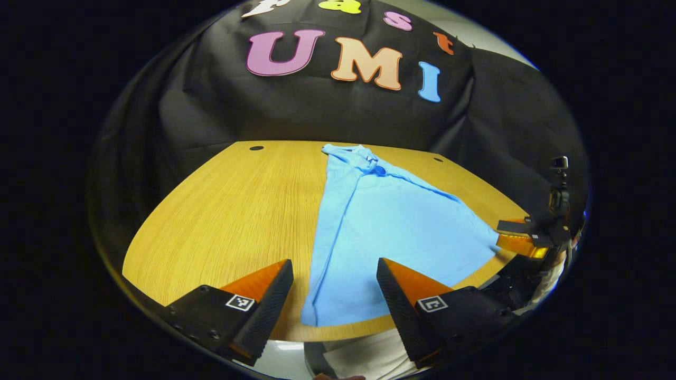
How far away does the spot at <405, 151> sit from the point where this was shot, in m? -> about 0.732 metres
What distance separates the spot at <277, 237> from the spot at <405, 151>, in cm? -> about 72.2 centimetres
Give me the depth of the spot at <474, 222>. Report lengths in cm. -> about 27.5 centimetres
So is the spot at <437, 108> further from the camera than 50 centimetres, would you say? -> yes
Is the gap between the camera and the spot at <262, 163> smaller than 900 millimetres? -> yes
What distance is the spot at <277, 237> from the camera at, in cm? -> about 21.0 centimetres
